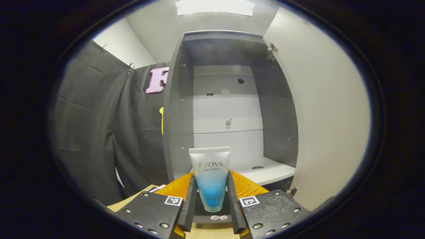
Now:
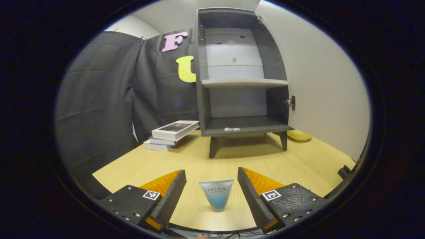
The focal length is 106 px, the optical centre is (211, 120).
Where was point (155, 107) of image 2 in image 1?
[137, 162]
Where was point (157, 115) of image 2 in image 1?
[141, 171]
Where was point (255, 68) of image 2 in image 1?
[253, 134]
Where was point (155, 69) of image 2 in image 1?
[137, 117]
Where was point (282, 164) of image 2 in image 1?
out of view
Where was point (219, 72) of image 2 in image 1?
[207, 142]
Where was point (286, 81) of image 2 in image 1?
[298, 172]
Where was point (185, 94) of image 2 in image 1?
hidden
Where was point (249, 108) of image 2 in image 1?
hidden
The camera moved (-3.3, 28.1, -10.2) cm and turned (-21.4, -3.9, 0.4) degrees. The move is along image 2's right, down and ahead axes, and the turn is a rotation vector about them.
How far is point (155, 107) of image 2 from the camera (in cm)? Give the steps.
In image 1: (137, 162)
Lens distortion: too large to triangulate
Depth ≈ 95.5 cm
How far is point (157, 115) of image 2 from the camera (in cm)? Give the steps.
In image 1: (141, 171)
Lens distortion: too large to triangulate
Depth ≈ 97.3 cm
